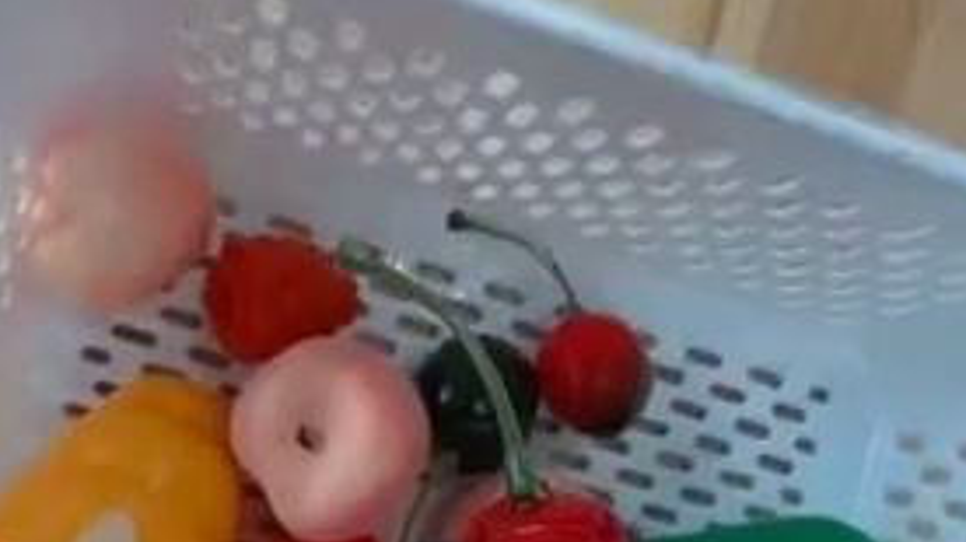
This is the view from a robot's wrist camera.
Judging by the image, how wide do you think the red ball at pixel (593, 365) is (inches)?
0.8 in
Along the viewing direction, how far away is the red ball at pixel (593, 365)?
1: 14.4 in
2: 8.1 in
2
